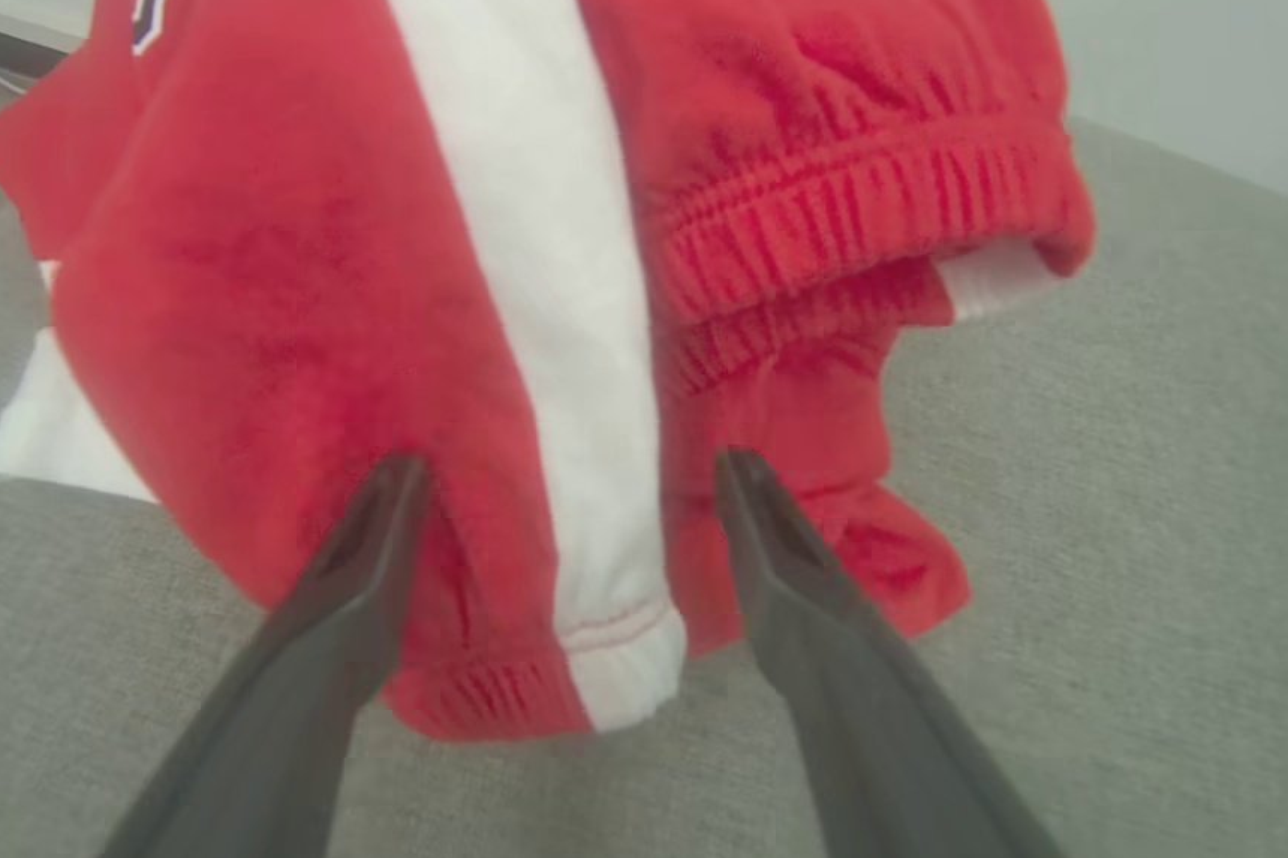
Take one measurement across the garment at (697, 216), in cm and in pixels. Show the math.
Real size ≈ 13.3 cm
Endpoints: (88, 406), (1065, 102)
Size in the image = √((1065 − 88)² + (406 − 102)²) = 1023 px
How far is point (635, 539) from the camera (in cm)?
9.0
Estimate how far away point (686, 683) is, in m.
0.153
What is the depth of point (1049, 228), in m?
0.093
